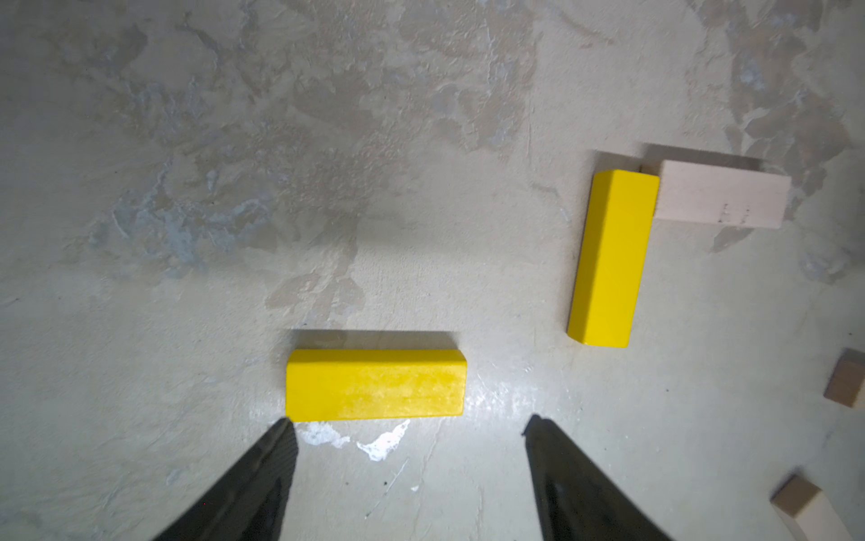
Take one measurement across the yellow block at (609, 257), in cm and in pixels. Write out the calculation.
Actual span ≈ 3.4 cm
Endpoints: (581, 252), (643, 264)
Apparent span = √((643 − 581)² + (264 − 252)²) = 63 px
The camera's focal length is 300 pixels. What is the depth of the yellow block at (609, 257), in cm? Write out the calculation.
Depth = focal length × actual span / apparent span = 300 × 3.4 / 63 = 16.2 cm
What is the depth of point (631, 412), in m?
0.201
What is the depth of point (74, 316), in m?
0.141
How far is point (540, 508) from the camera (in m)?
0.089
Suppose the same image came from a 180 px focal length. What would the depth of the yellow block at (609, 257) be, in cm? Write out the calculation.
Depth = focal length × actual span / apparent span = 180 × 3.4 / 63 = 9.7 cm
